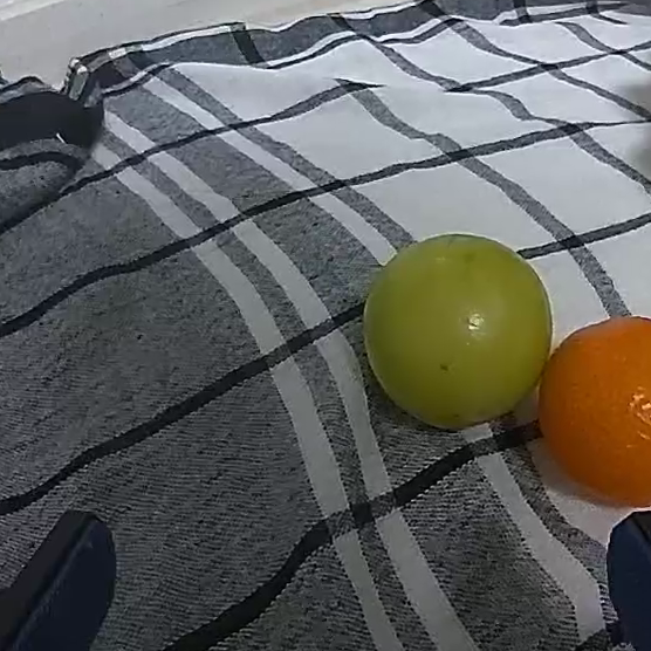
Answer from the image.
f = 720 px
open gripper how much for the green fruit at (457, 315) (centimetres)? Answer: Approximately 4.6 centimetres.
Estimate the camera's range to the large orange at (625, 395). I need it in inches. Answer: Approximately 6.1 inches.
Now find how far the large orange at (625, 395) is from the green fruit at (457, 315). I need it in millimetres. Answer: Approximately 43 millimetres.
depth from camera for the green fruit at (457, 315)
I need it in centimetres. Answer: Approximately 16.7 centimetres.
